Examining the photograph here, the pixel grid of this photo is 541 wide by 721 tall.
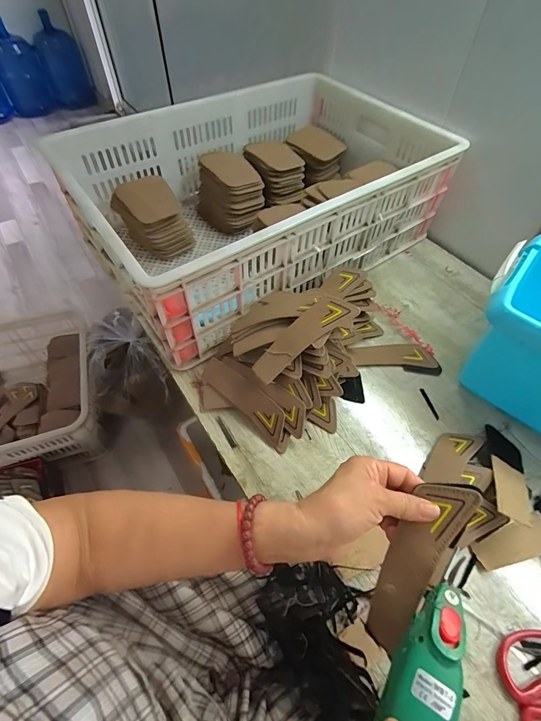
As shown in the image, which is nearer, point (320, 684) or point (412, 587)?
point (412, 587)

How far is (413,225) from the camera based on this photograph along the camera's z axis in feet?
2.295

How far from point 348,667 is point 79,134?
2.740ft

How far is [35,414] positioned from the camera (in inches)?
39.87

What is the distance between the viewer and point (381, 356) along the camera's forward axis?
0.569m

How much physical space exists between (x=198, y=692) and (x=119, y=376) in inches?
28.19

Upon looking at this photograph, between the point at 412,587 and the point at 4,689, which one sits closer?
the point at 4,689

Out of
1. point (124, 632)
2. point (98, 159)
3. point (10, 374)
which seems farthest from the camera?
point (10, 374)

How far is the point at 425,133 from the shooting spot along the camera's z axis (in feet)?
2.140

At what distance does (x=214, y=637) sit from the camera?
38.3cm

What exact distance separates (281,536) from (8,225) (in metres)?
2.513

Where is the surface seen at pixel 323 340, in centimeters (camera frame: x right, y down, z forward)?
(6.8, -2.6, 45.2)

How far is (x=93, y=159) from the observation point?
652 mm

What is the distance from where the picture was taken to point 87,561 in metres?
0.283

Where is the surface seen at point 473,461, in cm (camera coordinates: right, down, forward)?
(26.0, 12.9, 45.2)

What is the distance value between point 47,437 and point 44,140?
645 mm

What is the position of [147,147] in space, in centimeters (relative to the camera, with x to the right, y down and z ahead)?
(-23.9, -41.4, 68.5)

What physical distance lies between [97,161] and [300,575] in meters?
0.749

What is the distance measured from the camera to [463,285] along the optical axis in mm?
685

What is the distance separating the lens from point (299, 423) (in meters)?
0.468

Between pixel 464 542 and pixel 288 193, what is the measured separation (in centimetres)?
71.1

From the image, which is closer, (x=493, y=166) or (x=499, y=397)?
(x=499, y=397)

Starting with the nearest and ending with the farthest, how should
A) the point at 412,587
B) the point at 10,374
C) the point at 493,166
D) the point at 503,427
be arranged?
the point at 412,587
the point at 503,427
the point at 493,166
the point at 10,374
